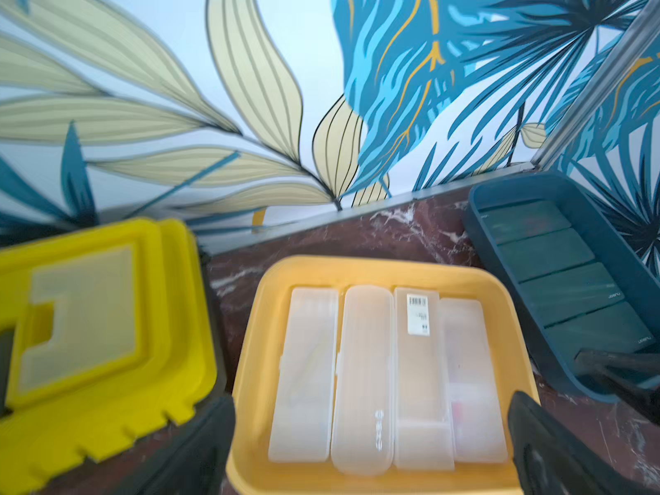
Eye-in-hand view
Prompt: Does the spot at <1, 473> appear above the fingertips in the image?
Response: No.

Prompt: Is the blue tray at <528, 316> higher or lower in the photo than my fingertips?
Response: Higher.

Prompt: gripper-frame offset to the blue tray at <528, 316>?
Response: Right 22.5 cm, then down 17.3 cm, then forward 24.6 cm.

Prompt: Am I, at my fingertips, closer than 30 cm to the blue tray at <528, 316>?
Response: No.

